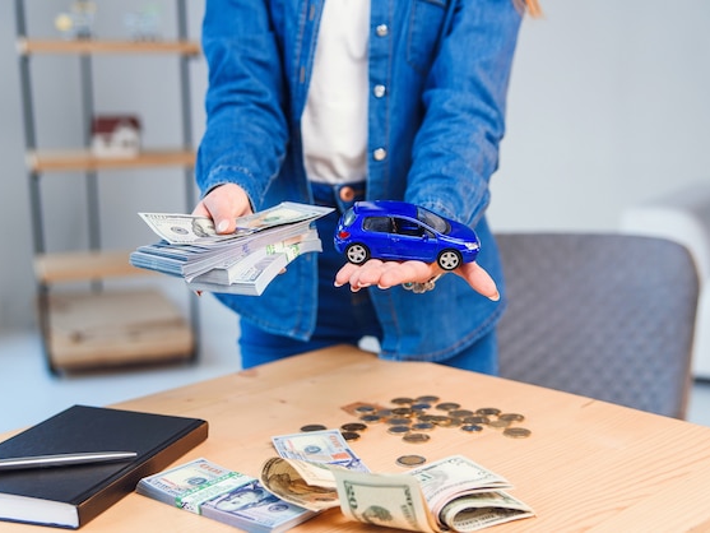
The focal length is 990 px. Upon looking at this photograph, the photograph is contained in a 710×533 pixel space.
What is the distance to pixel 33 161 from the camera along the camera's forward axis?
11.7 ft

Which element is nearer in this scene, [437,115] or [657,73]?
[437,115]

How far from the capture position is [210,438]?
1108mm

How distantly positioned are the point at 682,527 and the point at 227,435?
50 cm

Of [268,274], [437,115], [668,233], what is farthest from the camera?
[668,233]

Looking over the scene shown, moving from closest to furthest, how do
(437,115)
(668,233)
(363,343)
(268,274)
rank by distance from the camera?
(268,274) < (437,115) < (668,233) < (363,343)

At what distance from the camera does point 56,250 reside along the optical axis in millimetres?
4357

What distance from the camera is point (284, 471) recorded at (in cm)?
95

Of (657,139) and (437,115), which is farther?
(657,139)

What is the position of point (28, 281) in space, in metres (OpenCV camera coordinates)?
(-1.42, 0.06, 4.31)

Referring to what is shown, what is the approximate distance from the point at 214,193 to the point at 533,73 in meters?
3.38

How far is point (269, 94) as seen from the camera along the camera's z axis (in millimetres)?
1412

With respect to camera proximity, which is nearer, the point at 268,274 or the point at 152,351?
the point at 268,274

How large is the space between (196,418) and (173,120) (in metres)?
3.50

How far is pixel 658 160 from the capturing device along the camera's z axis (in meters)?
4.51

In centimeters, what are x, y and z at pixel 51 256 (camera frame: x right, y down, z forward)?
(-115, -4, 378)

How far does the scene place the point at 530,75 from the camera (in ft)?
14.3

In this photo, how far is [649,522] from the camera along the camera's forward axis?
0.89 meters

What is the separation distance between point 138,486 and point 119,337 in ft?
9.12

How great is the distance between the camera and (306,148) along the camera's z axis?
1437 millimetres

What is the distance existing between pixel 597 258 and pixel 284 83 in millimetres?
748

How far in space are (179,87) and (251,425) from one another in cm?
351

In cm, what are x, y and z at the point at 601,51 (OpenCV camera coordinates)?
(109, -96, 440)
